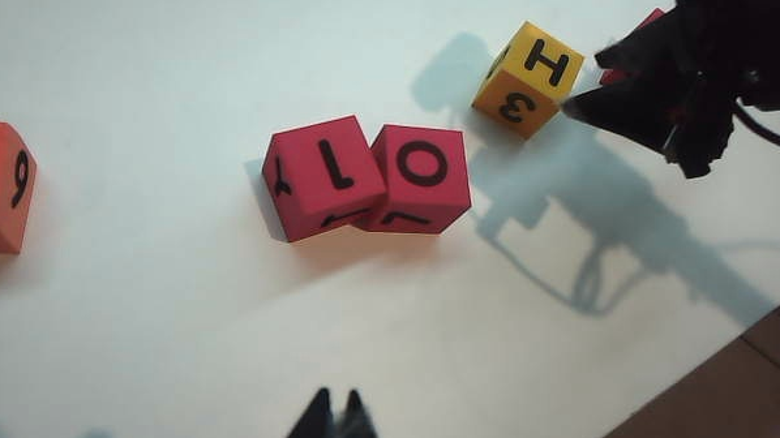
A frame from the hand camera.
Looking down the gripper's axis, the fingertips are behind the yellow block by 314 mm.
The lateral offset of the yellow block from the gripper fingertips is 95 mm right.
